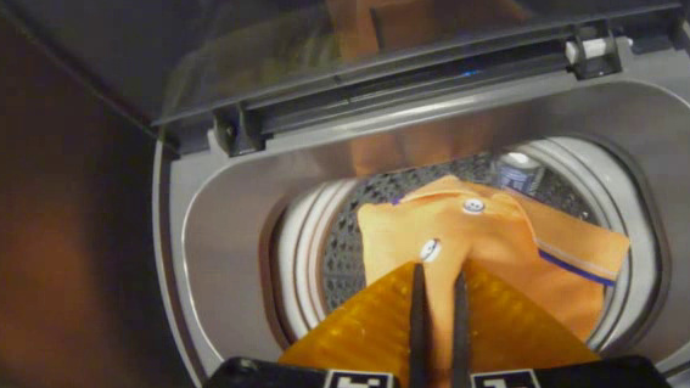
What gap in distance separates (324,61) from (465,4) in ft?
0.261

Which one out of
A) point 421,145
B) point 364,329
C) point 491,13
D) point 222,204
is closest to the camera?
point 364,329

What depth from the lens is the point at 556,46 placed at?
6.87 inches

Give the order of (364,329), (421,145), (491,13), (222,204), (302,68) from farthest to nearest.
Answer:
(222,204), (421,145), (302,68), (491,13), (364,329)

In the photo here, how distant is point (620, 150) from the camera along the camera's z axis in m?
0.218

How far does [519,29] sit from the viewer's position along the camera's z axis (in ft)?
0.549

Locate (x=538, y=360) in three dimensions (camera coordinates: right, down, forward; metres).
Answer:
(0.043, 0.051, 0.082)

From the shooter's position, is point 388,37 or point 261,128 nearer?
point 388,37

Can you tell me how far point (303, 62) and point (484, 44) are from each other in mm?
96

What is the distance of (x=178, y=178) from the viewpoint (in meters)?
0.260

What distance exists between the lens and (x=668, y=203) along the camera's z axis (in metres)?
0.188

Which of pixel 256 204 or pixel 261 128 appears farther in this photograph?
pixel 256 204

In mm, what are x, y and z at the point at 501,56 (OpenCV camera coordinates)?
(83, -84, 185)

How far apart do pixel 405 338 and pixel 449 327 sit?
16 millimetres

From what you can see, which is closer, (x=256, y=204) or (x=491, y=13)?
(x=491, y=13)

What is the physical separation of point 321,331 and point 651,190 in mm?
231

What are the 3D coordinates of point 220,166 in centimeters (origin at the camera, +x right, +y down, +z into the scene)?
(-8.1, -1.7, 24.6)

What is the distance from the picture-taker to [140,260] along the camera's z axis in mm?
267

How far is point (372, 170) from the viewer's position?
26.7 cm

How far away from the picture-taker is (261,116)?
0.764 feet

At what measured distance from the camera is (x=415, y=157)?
248 mm

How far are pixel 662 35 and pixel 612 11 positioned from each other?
0.154 ft
